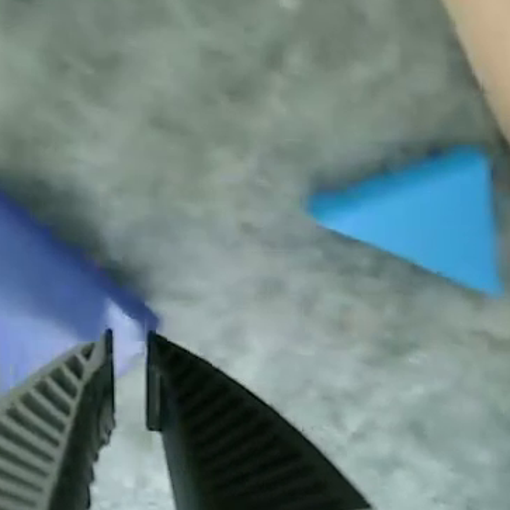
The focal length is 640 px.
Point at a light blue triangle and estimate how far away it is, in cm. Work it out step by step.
Location: (422, 215)
Opposite edges: (337, 232), (495, 218)
Size in pixels = sqrt((495 - 337)^2 + (232 - 218)^2) = 159 px
Real size ≈ 3.5 cm
Depth = focal length * real size / size in pixels = 640 * 3.5 / 159 = 14.1 cm
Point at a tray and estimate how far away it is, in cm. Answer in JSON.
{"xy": [499, 55], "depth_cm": 12.0}
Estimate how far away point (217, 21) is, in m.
0.121
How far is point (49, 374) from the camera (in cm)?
10.7
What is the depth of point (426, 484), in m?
0.201
